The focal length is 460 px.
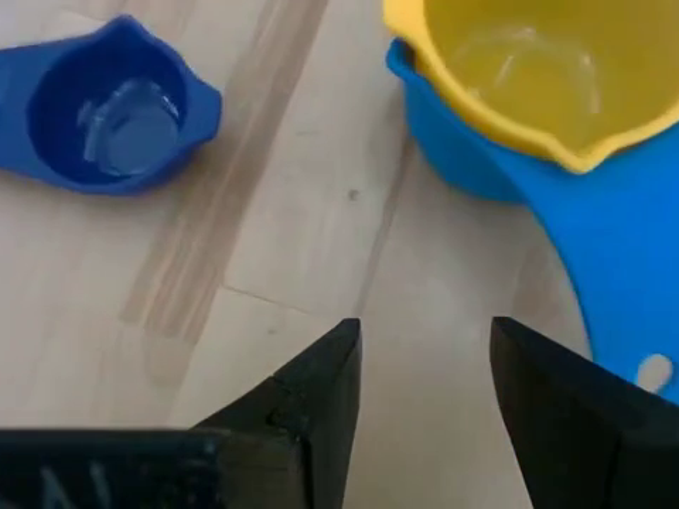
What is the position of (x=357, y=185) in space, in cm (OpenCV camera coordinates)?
(0.6, -2.3, 15.6)

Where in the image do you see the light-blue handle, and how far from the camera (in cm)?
(633, 284), 10.1 cm

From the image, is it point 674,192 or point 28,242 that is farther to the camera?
point 28,242

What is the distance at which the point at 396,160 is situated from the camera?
157 millimetres

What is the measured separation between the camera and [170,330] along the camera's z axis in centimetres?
15.0

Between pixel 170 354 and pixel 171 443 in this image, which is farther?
pixel 170 354

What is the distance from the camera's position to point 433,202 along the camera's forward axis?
153mm

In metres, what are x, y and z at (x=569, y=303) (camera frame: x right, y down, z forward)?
(0.075, 0.016, 0.142)

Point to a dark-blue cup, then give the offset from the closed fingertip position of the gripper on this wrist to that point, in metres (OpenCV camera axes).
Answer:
(111, 113), offset (-0.096, -0.066, 0.051)

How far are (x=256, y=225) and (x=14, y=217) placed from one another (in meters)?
0.08

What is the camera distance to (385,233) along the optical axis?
152mm

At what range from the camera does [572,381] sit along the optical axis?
0.225 ft

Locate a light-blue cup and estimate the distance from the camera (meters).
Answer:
(491, 157), 0.107 meters

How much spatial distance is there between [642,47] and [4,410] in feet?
0.70

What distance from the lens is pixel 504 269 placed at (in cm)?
14.6

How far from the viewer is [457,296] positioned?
0.478 feet

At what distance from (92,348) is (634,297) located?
0.16 meters

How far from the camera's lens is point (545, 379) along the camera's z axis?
2.89 inches

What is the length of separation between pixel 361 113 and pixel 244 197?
0.05 metres
